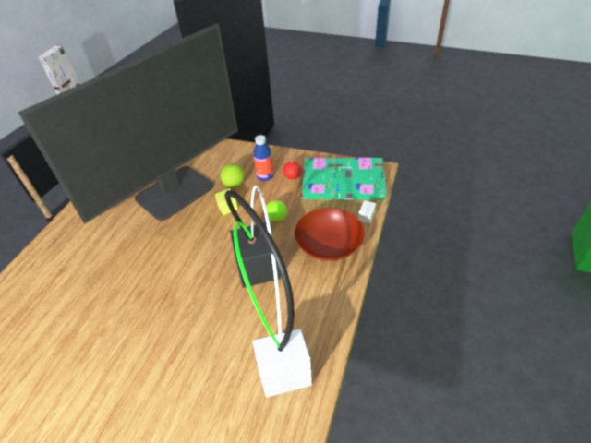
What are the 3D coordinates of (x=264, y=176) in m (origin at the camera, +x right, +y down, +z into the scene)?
(-0.100, -0.144, 1.355)

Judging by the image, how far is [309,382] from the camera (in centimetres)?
88.5

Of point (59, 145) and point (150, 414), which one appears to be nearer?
point (150, 414)

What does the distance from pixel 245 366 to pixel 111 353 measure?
0.323 m

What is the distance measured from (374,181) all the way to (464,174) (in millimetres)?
1665

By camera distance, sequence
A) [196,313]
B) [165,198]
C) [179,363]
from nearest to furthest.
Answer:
1. [179,363]
2. [196,313]
3. [165,198]

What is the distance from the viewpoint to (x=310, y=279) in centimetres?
108.9

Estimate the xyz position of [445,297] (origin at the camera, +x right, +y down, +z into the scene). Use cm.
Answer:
(73.1, 37.2, 211.7)

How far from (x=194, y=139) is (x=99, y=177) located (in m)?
0.316

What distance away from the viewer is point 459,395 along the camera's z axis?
178.8 cm

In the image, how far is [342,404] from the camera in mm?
1778

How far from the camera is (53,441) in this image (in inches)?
32.93

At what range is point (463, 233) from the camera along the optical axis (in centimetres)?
239.6

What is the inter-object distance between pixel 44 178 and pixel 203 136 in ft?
3.535

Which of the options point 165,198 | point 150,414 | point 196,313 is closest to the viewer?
point 150,414

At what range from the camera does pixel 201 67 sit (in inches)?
47.21

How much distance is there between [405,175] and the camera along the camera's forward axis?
276.1 centimetres

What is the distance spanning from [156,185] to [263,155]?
0.376m

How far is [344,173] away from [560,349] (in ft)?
4.414

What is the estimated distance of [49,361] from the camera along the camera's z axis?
0.960 m

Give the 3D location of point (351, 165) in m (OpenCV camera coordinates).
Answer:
(0.177, -0.178, 1.358)

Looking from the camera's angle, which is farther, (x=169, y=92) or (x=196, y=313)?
(x=169, y=92)
